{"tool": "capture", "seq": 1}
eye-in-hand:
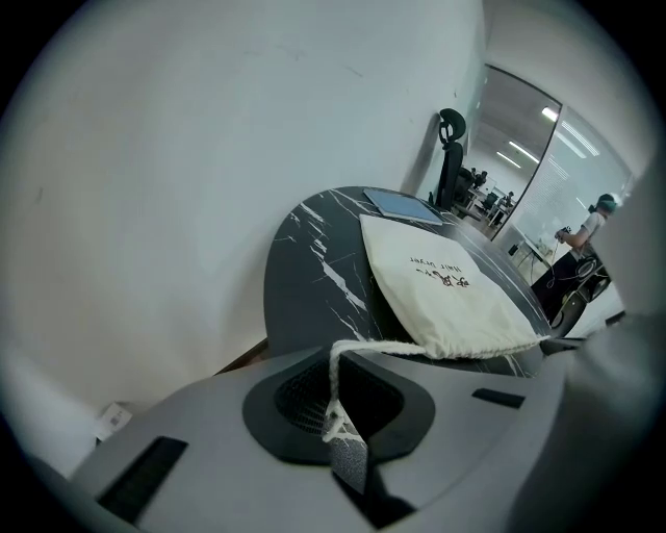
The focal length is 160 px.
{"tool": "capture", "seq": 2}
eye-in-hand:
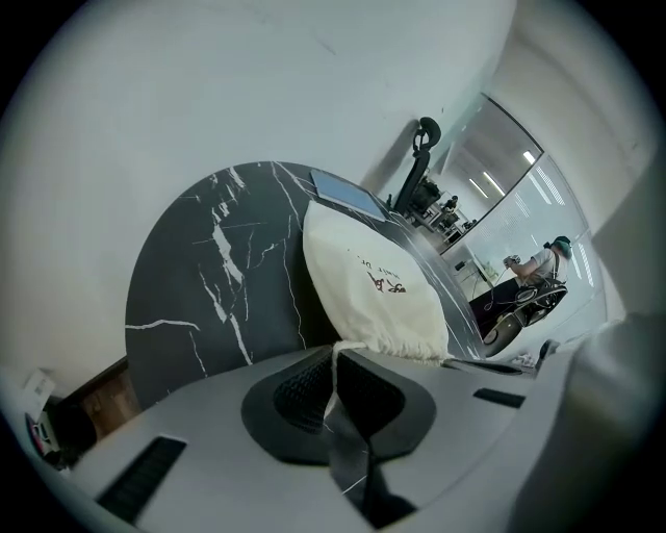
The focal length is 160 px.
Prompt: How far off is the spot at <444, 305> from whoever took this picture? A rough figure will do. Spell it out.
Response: Three hundred twenty-nine millimetres.

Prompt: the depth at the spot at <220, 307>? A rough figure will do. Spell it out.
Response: One hundred thirteen millimetres.

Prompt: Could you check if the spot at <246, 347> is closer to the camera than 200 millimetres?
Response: Yes.

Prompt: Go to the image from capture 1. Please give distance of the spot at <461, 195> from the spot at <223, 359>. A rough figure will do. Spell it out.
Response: Four thousand one hundred twenty-three millimetres.

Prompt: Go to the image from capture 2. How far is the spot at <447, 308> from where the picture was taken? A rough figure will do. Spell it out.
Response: Three hundred twenty-eight millimetres.

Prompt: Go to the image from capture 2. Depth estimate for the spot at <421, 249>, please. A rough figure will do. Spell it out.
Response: Four hundred seventy-eight millimetres.

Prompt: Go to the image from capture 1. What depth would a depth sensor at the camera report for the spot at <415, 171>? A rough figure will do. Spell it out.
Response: Eight hundred millimetres.

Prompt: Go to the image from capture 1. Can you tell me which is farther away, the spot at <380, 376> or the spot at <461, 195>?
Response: The spot at <461, 195>.

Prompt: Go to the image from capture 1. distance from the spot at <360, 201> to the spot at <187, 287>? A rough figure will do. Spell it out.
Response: Four hundred thirty-six millimetres.

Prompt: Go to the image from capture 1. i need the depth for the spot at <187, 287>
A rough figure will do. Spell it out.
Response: Two hundred forty-three millimetres.

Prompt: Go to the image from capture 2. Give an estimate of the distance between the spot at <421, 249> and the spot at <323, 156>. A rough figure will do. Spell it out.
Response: Four hundred forty-eight millimetres.

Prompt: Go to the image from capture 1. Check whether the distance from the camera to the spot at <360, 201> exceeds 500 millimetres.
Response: No.

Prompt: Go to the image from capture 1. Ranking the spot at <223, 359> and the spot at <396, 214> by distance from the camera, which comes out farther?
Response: The spot at <223, 359>.

